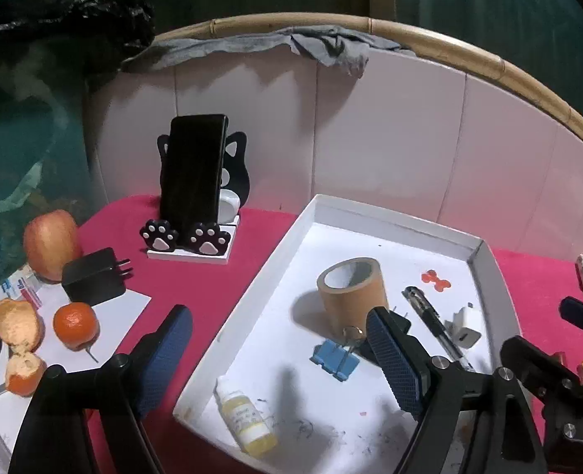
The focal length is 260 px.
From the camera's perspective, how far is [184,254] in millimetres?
270

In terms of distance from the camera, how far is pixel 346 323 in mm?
184

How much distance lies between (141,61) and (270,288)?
0.37m

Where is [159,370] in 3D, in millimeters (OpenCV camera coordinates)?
(-45, 46, 72)

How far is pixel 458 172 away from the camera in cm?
29.8

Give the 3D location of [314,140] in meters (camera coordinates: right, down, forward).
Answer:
(0.030, -0.125, 0.315)

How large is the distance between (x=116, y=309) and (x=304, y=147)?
0.29m

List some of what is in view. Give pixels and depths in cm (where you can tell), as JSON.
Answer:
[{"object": "black adapter", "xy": [93, 277], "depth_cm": 19.2}, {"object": "black pen", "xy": [434, 320], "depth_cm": 21.2}, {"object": "brown tape roll", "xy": [355, 295], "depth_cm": 17.2}, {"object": "small yellow dropper bottle", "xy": [246, 418], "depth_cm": 12.9}, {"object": "apple", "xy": [51, 243]}, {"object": "blue binder clip", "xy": [334, 358], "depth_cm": 18.0}]

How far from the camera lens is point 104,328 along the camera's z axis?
0.18 meters

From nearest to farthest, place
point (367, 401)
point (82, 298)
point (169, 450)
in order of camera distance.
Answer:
point (169, 450) < point (367, 401) < point (82, 298)

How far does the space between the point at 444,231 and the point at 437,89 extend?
18.8 cm

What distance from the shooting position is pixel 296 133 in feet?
1.03

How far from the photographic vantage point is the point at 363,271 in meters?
0.20

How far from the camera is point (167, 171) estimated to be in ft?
0.90

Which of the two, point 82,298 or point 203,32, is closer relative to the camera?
point 82,298

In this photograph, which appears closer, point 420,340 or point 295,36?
point 420,340

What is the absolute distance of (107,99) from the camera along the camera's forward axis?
0.30m
